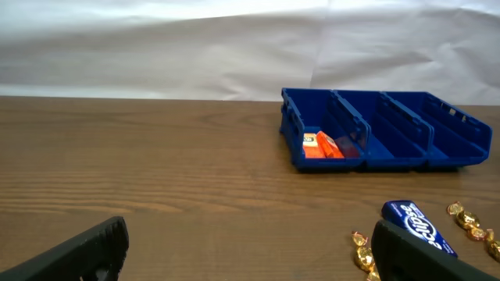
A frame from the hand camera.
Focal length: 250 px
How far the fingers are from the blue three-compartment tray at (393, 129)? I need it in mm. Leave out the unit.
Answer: 441
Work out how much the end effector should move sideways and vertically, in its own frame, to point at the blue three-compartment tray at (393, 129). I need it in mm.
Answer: 241 to the right, then 106 down
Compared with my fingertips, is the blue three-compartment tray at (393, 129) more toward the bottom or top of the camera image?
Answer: top
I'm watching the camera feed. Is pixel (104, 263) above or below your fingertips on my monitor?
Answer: below
